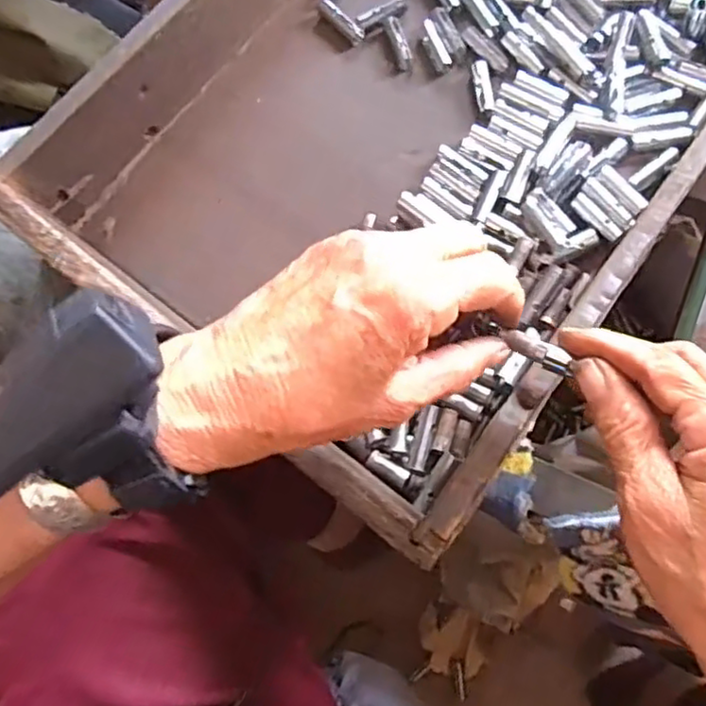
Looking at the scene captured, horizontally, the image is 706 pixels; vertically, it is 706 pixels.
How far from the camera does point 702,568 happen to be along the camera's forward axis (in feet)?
0.730

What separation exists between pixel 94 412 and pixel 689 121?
374mm

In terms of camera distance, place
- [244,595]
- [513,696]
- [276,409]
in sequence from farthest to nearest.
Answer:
[513,696]
[244,595]
[276,409]

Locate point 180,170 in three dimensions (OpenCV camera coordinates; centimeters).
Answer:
(-11.4, -12.5, 46.3)

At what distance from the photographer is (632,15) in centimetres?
39.9

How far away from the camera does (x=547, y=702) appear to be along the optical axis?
2.465 feet

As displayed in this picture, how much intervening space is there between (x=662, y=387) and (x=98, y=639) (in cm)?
31.4

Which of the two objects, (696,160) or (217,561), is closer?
(696,160)

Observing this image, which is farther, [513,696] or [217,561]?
[513,696]

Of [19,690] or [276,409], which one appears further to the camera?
[19,690]

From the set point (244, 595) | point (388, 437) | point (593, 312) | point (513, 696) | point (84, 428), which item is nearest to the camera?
point (84, 428)

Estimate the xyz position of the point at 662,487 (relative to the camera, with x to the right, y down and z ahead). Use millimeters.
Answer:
(114, 49, 237)

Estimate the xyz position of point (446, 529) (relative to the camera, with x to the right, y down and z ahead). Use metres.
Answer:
(0.045, 0.081, 0.315)

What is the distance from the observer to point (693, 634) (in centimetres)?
23.0

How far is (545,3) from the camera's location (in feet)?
1.385

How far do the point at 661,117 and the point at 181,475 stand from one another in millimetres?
351

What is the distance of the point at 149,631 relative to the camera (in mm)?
398

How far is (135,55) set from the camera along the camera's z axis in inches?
16.05

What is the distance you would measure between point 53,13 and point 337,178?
0.904ft

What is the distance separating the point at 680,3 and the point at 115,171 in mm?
391

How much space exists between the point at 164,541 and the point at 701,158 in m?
0.373

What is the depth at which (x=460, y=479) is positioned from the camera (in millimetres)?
318

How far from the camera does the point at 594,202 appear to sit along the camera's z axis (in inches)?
15.34
